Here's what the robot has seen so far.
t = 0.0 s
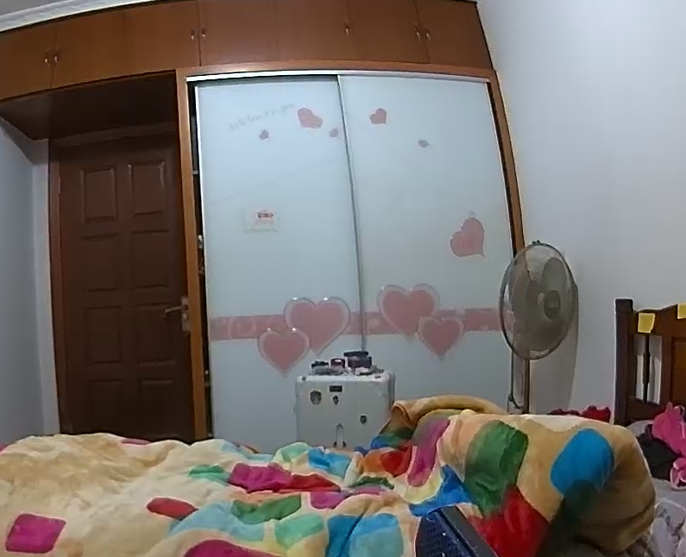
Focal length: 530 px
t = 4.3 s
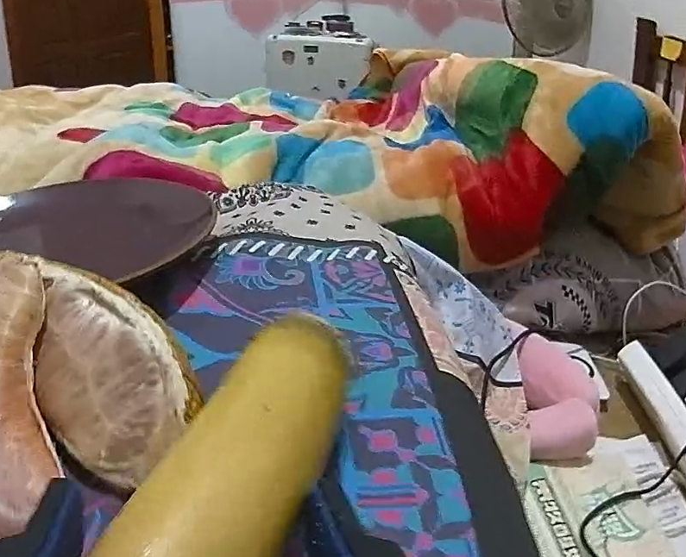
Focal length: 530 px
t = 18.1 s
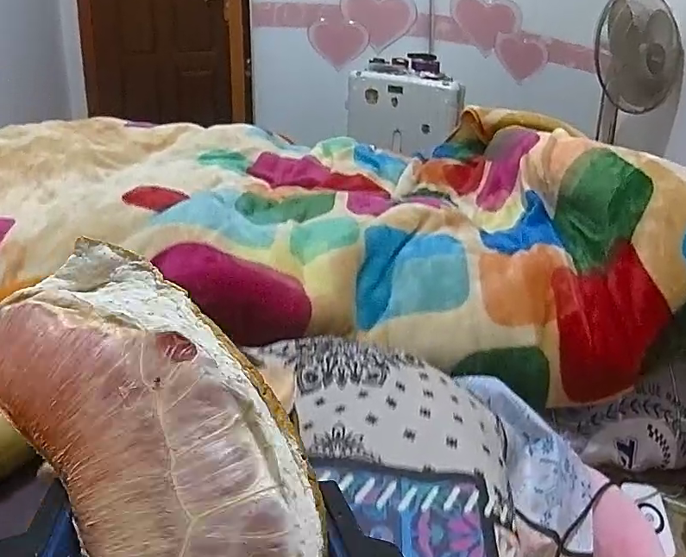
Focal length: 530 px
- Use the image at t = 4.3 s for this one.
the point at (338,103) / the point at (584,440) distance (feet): 3.0
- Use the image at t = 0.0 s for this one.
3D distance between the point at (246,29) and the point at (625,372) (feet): 7.1
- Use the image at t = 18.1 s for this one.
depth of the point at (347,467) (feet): 0.7
